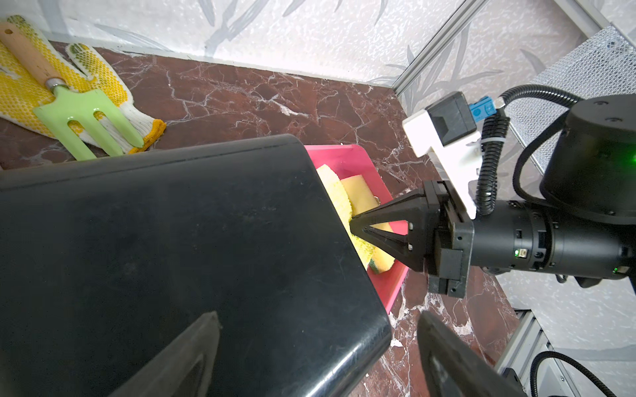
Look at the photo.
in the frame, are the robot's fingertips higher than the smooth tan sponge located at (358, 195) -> no
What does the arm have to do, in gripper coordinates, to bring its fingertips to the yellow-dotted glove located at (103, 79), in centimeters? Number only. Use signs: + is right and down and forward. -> (-29.2, -8.6, +27.9)
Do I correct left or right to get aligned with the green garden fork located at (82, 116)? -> left
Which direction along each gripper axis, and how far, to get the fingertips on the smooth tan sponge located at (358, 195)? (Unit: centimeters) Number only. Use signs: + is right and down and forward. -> (+5.5, +4.2, +20.0)
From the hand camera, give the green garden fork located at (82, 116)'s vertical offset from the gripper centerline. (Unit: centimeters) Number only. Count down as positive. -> -4.8
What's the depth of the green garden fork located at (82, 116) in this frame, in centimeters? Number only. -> 27.3
